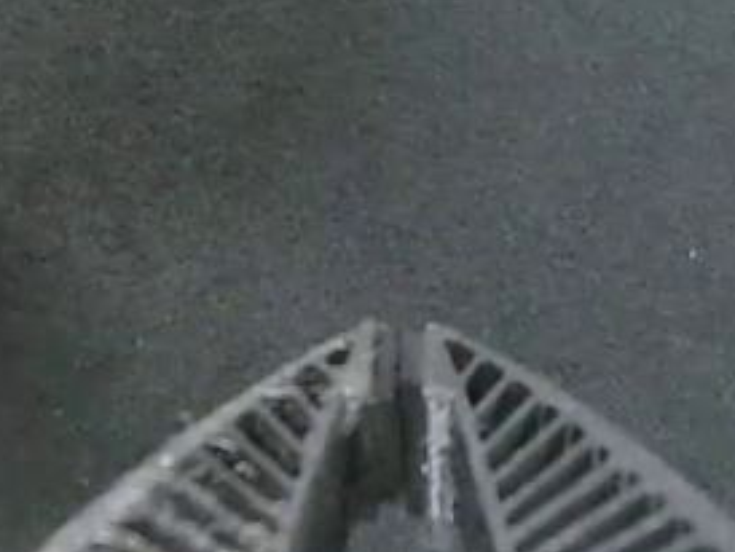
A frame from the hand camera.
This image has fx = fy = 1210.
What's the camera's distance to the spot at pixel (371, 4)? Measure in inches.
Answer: 11.4 in.
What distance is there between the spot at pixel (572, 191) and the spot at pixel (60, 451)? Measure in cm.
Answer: 12.0 cm.
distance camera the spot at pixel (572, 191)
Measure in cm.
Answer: 26.8 cm.
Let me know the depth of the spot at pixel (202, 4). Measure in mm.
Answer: 280 mm.
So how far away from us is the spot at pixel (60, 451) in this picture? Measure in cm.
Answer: 21.7 cm.
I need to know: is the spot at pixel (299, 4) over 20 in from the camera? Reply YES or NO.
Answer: NO.
